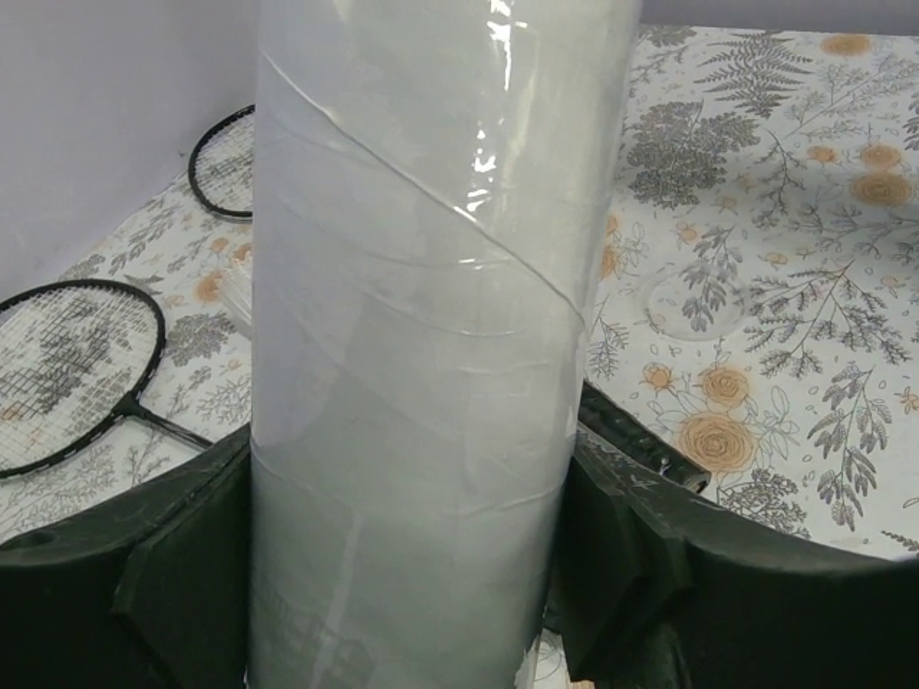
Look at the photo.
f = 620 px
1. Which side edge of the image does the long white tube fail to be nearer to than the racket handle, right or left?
left
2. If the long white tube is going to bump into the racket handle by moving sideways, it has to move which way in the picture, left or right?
left
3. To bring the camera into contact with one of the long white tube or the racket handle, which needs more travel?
the racket handle
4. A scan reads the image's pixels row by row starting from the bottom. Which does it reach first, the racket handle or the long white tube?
the racket handle
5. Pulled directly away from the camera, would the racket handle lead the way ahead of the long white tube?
yes
